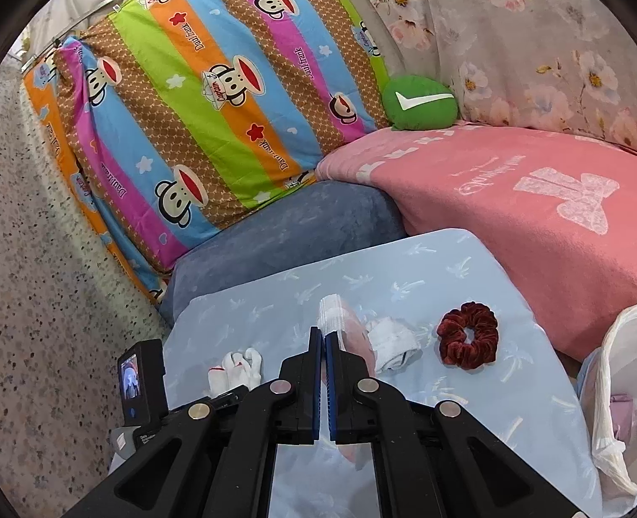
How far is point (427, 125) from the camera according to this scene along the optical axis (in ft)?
3.225

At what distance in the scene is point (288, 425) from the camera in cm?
6.6

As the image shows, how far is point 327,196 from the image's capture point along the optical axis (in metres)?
0.854

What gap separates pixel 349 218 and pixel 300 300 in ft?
1.217

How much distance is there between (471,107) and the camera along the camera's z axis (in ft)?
2.817

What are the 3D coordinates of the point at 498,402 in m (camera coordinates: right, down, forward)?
(0.177, 0.138, 0.180)

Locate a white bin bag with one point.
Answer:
(624, 381)

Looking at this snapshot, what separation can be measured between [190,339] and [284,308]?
227mm

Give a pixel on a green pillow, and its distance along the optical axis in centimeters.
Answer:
[420,102], 95.6 centimeters

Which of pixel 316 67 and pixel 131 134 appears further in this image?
pixel 316 67

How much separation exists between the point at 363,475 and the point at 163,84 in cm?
110.1

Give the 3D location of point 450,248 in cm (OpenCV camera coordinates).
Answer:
(22.3, -1.9, 39.9)

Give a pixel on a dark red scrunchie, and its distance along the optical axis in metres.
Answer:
[469, 334], 0.259 metres

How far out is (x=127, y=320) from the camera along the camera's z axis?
71.8 cm

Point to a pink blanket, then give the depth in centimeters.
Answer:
(532,192), 35.1 centimeters

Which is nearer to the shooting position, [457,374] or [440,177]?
[457,374]

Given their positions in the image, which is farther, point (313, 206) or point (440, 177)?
point (313, 206)

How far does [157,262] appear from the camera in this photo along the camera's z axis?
2.851ft

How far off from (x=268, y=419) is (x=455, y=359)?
0.778 feet

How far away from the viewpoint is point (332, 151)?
105.5 cm

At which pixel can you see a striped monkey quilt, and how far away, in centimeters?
(204, 100), 72.4 centimeters

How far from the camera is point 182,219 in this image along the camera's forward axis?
86.1cm
